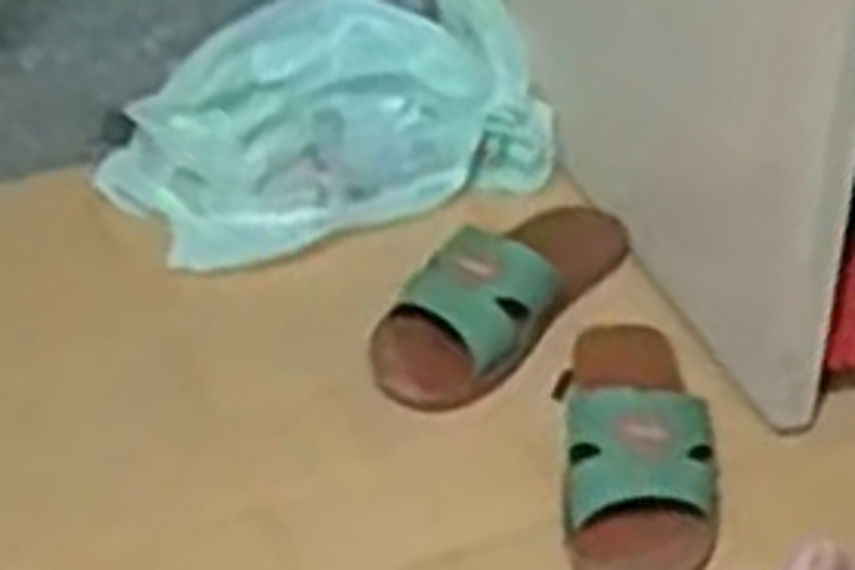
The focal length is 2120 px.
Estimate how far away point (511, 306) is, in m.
1.325
